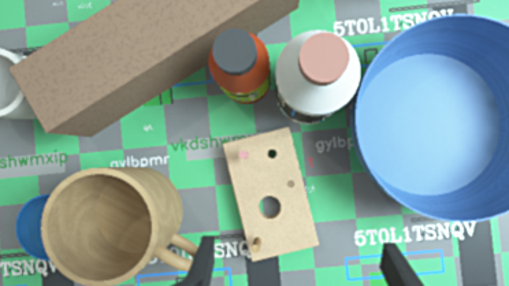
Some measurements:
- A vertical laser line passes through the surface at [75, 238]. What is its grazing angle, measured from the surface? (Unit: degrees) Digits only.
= 1
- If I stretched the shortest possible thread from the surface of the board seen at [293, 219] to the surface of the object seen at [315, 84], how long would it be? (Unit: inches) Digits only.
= 0.3
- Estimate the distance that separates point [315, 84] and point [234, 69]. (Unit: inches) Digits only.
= 2.3
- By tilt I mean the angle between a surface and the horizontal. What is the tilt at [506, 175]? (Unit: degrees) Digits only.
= 76
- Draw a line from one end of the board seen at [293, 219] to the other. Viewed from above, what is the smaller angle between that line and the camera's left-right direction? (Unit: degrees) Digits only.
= 76
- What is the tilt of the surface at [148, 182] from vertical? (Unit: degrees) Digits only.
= 0
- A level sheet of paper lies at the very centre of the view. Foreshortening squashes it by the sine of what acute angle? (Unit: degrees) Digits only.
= 86
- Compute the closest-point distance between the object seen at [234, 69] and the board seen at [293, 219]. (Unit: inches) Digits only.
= 1.2
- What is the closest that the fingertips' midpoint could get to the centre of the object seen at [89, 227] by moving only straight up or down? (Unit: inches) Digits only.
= 5.6
